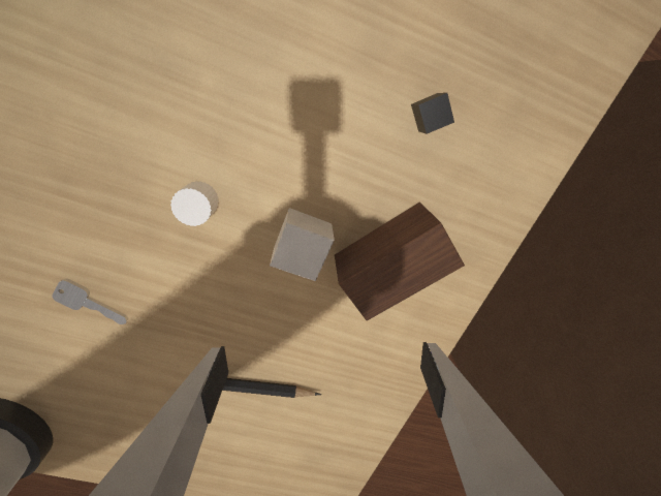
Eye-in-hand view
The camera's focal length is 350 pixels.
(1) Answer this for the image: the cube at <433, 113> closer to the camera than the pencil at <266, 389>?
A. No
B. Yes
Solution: B
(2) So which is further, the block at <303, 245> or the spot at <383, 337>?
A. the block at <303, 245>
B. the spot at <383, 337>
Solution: B
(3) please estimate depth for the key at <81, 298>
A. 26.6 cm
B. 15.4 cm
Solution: A
